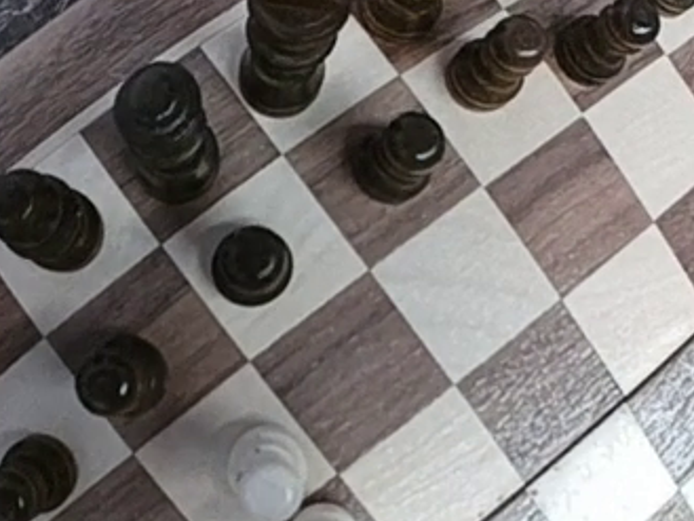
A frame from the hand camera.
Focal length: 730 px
**Question:** please estimate depth for point (24, 321)
**Answer:** 138 millimetres.

**Question:** Let me know the depth of point (247, 235).
**Answer:** 136 millimetres.

**Question:** Is the gap between the camera and point (467, 431) smaller than 200 millimetres? (Y/N)
**Answer:** Y.

**Question:** In this image, is point (566, 479) over 88 millimetres away from the camera? (Y/N)
**Answer:** Y.

**Question:** I want to know how far point (389, 387) is from the camera.
**Answer:** 147 millimetres.

**Question:** What depth would a depth sensor at the camera report for point (15, 155)?
**Answer:** 140 millimetres.

**Question:** Report the depth value at point (517, 197).
**Answer:** 154 millimetres.

**Question:** What is the direct line distance between point (517, 197) and point (389, 387)?
**Answer:** 49 millimetres.

